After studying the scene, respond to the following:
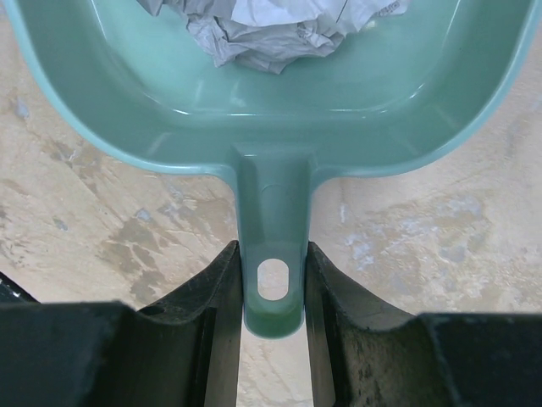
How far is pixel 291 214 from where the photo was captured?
0.12 meters

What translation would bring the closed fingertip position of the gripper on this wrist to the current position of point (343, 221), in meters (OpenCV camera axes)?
(0.038, -0.011, 0.035)

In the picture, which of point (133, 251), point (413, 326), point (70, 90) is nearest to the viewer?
point (413, 326)

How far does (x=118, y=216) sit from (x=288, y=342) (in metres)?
0.15

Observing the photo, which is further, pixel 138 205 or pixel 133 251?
pixel 133 251

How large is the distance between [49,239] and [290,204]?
17.1 cm

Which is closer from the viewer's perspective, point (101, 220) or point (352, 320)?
point (352, 320)

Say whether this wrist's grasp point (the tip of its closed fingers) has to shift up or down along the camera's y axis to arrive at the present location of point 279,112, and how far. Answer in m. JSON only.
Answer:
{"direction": "up", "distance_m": 0.056}

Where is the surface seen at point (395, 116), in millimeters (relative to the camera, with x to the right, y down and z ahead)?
(46, -36, 129)

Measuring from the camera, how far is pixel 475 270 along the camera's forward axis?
7.84 inches

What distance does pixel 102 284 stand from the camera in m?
0.23

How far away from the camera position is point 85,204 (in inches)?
7.40

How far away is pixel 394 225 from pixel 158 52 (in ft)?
0.47

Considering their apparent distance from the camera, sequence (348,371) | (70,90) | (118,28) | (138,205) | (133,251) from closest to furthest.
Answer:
1. (348,371)
2. (70,90)
3. (118,28)
4. (138,205)
5. (133,251)

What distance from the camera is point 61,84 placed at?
95 mm

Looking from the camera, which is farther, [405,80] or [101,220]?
[101,220]

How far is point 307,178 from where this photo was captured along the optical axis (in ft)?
0.37

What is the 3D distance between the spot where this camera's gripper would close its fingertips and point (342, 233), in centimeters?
5.5

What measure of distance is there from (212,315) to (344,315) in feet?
0.10

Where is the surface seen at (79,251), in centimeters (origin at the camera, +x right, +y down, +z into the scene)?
(-12.5, 2.7, 20.9)

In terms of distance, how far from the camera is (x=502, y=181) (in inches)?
6.49

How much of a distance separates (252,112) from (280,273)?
4.76 inches

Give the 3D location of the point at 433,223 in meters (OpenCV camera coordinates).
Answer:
(0.085, 0.008, 0.181)

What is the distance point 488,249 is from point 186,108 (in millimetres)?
179

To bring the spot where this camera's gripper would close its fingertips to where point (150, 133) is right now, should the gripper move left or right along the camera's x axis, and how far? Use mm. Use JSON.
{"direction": "left", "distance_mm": 41}

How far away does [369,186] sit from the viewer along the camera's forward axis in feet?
0.56

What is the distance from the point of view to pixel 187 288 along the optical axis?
0.09 meters
